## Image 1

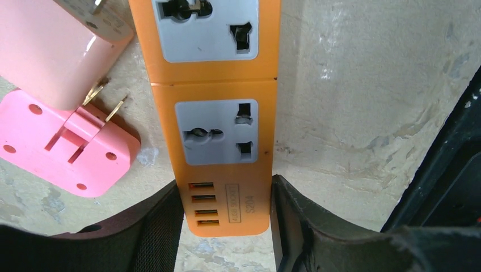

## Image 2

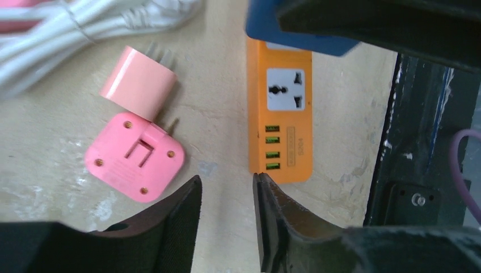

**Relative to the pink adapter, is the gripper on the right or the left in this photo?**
Right

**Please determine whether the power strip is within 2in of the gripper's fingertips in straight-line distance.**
No

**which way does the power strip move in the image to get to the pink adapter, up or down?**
Down

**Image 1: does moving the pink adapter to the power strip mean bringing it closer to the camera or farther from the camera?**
Closer

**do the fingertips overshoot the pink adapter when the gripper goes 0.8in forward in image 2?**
No

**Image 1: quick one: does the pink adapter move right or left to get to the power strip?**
Right

